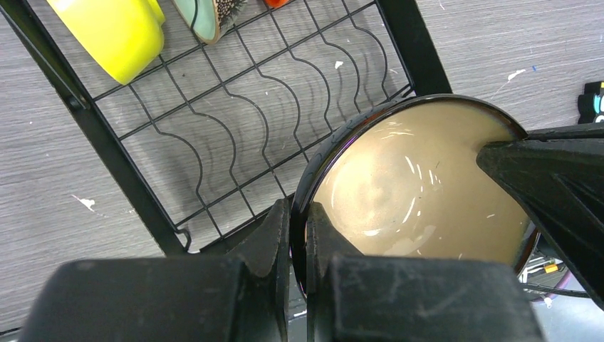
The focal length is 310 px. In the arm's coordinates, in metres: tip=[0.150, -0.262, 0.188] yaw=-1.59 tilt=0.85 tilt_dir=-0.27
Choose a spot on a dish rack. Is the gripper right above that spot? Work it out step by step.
Dish rack: at (206, 133)
Spot straight below the gripper: (253, 182)
Error right in the image ≈ -0.044 m
Error up in the image ≈ 0.048 m
Image right, in the arm's axes = (cos(yaw), sin(yaw)) = (cos(-1.59), sin(-1.59)) = (-0.019, -1.000)
Image up, in the arm's axes = (-sin(yaw), cos(yaw)) = (1.000, -0.019)
Move = error right * image right + error up * image up = -0.044 * (-0.019, -1.000) + 0.048 * (1.000, -0.019) = (0.049, 0.043) m
Target = tip + move = (0.150, -0.262) + (0.049, 0.043) = (0.199, -0.219) m
Distance to move = sqrt(0.049^2 + 0.043^2) = 0.065 m
Lined up (within 0.02 m)? 0.065 >= 0.02, so no
